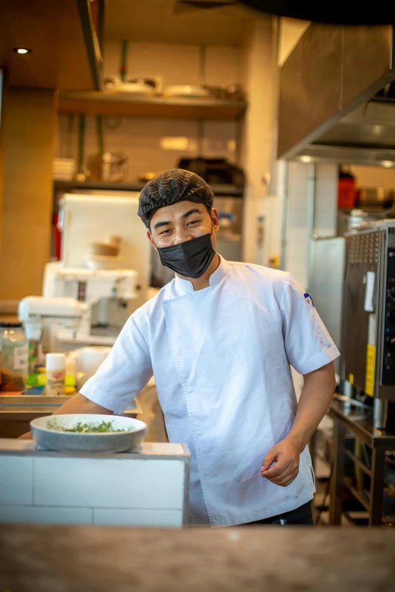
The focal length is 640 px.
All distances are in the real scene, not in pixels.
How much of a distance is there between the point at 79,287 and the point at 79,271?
79 millimetres

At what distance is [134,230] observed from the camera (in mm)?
3676

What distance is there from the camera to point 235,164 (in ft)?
21.4

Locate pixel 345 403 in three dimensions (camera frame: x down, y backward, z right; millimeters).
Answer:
(481, -2863, 663)

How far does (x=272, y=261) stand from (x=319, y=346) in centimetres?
349

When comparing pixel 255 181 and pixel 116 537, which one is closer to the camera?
pixel 116 537

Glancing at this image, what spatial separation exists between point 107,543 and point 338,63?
8.86 feet

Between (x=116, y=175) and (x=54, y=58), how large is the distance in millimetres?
2499

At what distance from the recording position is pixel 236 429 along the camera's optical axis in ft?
5.11

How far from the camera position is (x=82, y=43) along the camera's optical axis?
3.01 metres

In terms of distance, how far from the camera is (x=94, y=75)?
3.67 metres

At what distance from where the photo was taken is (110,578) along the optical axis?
1.91ft

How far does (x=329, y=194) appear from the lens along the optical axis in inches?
191

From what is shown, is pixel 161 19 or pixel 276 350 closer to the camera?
pixel 276 350

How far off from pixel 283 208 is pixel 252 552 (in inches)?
173

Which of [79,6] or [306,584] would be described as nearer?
[306,584]

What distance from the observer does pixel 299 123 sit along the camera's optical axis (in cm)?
363

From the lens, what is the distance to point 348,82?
2.73 m

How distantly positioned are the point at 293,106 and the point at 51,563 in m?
3.52

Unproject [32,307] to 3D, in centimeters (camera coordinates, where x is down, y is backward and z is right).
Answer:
(4, -244, -63)

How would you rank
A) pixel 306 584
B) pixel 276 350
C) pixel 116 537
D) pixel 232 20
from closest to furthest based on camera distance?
pixel 306 584 < pixel 116 537 < pixel 276 350 < pixel 232 20

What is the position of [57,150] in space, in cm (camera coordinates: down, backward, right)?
(-147, -648, -142)

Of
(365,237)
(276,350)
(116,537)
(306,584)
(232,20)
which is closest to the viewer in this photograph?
(306,584)
